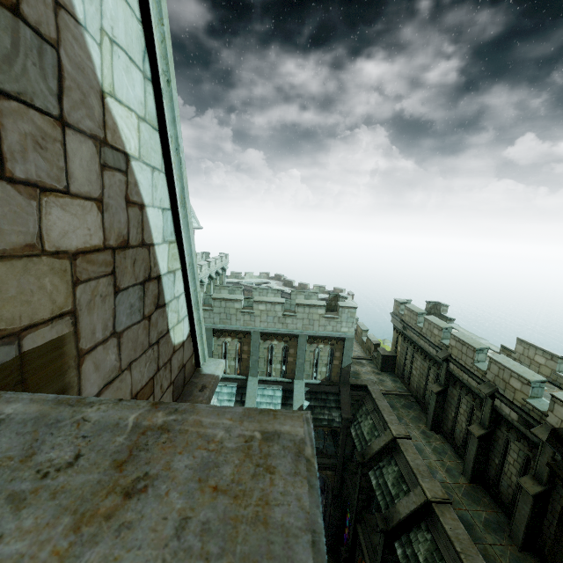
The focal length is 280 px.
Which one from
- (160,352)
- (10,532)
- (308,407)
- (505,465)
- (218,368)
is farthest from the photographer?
(308,407)

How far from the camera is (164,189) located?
2.75m

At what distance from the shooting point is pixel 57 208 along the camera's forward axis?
57.4 inches

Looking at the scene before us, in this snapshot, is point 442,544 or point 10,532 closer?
point 10,532

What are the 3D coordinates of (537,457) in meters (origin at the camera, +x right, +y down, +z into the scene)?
(9.22, 6.34, 10.12)

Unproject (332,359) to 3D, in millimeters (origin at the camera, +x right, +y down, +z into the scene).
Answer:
(3582, 5419, 19594)

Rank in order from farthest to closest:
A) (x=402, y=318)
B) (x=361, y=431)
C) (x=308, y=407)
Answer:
(x=402, y=318)
(x=308, y=407)
(x=361, y=431)

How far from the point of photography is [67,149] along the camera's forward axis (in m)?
1.49

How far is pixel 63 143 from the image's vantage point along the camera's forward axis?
147 centimetres

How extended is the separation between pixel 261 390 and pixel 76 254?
64.8 feet

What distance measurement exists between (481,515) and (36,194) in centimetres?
1717

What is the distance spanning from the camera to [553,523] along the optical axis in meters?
9.73

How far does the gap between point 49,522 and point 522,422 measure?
1515cm

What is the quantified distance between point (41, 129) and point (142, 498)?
1.63 metres

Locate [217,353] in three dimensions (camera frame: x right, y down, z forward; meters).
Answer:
(-4.44, 4.99, 19.58)

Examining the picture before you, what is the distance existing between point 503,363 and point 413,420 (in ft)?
24.4

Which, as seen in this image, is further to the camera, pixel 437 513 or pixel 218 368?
pixel 437 513

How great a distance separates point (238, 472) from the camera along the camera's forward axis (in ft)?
2.08

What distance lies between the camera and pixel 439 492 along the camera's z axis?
37.9 ft

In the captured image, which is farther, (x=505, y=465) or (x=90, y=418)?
(x=505, y=465)

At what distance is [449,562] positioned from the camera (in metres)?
9.98

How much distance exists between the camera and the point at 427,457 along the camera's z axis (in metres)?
14.5

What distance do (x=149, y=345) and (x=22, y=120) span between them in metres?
1.95
